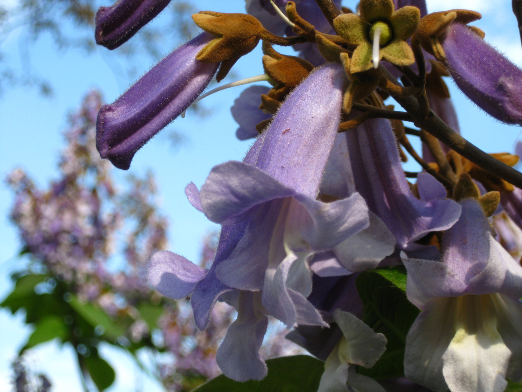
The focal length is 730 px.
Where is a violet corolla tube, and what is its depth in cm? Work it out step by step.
Location: (152, 102)
Opposite edges: (100, 154), (214, 37)
Size in pixels = sqrt((214 - 100)**2 + (154 - 37)**2) = 163 px
Physical size ~ 3.4 cm
Depth = focal length * physical size / size in pixels = 730 * 3.4 / 163 = 15.2 cm
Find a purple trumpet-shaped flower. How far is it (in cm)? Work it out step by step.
Location: (274, 218)
Opposite edges: (222, 367), (331, 64)
Size in pixels = sqrt((331 - 222)**2 + (367 - 64)**2) = 322 px
Physical size ~ 6.0 cm
Depth = focal length * physical size / size in pixels = 730 * 6.0 / 322 = 13.6 cm
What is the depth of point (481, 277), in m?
0.140
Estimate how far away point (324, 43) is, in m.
0.142
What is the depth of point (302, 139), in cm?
13.8
